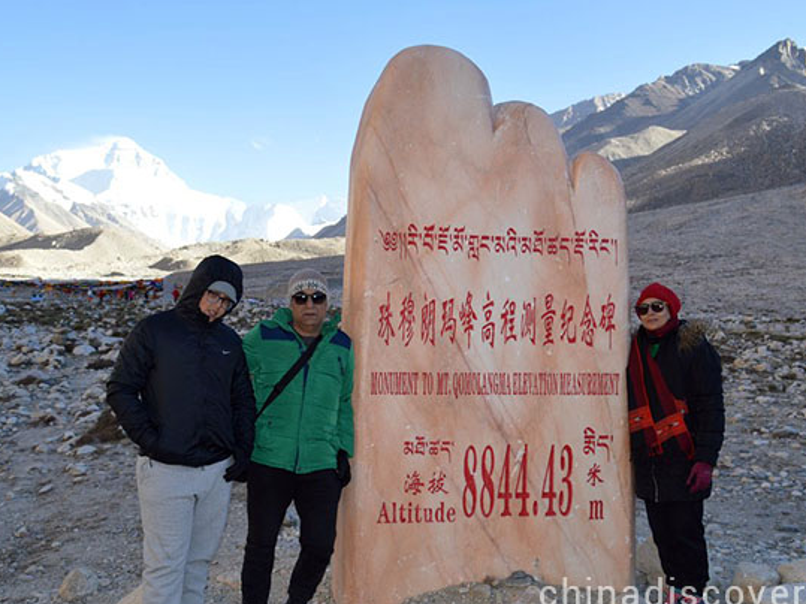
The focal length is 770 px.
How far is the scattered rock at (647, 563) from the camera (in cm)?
523.4
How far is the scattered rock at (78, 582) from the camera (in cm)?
487.7
